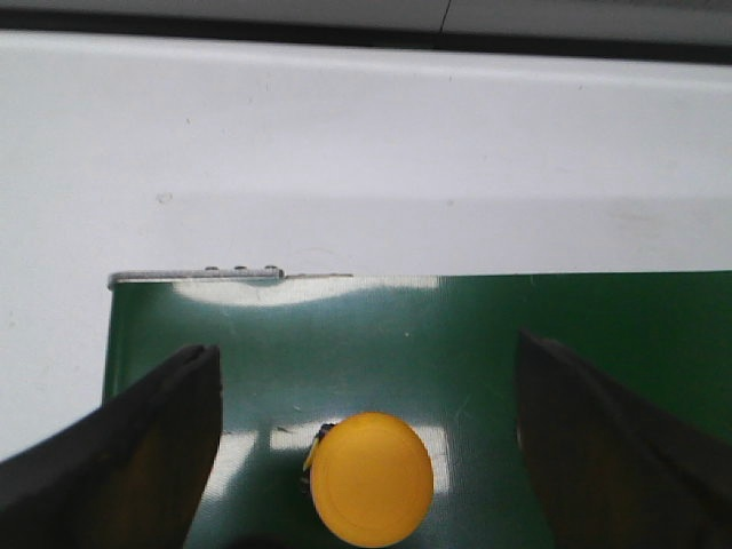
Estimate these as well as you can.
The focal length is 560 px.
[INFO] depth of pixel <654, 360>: 27.0 cm
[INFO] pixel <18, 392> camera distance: 30.0 cm
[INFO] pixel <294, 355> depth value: 25.5 cm
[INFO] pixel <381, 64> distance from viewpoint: 39.9 cm
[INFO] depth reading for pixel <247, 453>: 23.9 cm
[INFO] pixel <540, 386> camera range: 10.9 cm
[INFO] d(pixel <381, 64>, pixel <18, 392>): 30.1 cm
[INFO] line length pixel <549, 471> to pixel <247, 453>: 16.8 cm
